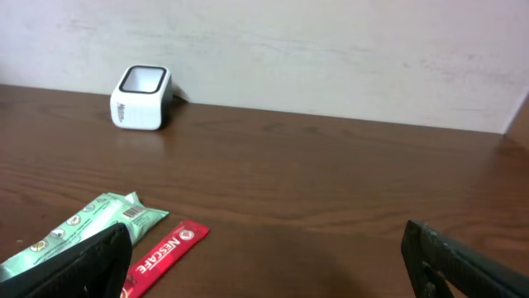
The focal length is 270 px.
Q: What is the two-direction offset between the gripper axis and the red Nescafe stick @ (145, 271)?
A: 10.8 centimetres to the left, then 13.5 centimetres down.
